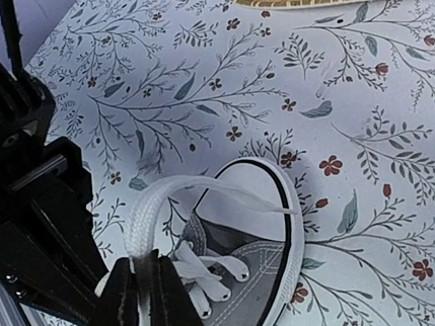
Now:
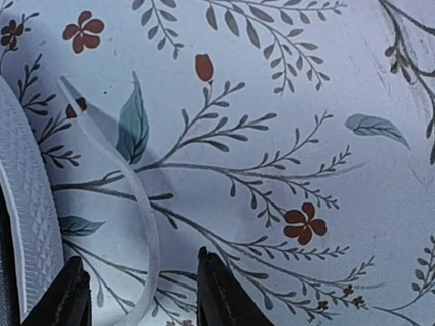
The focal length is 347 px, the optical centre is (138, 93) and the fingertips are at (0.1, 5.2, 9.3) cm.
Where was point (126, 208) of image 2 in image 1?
[339, 255]
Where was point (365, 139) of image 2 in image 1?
out of view
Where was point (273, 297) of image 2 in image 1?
[402, 309]
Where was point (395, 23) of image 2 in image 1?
out of view
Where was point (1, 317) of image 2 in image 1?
[264, 300]
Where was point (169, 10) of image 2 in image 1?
[375, 161]
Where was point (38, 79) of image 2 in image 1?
[302, 185]
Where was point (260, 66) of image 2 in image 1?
[411, 192]
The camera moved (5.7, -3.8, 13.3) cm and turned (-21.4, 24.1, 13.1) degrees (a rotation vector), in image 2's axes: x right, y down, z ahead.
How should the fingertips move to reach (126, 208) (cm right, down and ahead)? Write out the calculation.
Match in image 1: (339, 255)
Lens distortion: too large to triangulate
Estimated depth ≈ 11.7 cm
Right of the camera = (x − centre x) × depth / focal length = (126 − 138) × 11.7 / 347 = -0.4 cm
Down from the camera = (y − centre y) × depth / focal length = (208 − 93) × 11.7 / 347 = 3.9 cm
Offset = (right, down, depth) − fingertips = (-0.4, 3.9, 11.7) − (0.1, 5.2, 9.3) = (-0.5, -1.3, 2.4) cm
Between the fingers? no
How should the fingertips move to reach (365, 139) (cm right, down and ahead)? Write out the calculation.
Match in image 1: out of view, so can't triangulate
Estimated depth ≈ 9.4 cm
Right of the camera ≈ 7.3 cm
Down from the camera ≈ 1.5 cm
Offset = (right, down, depth) − fingertips = (7.3, 1.5, 9.4) − (0.1, 5.2, 9.3) = (7.2, -3.7, 0.1) cm
Between the fingers? no
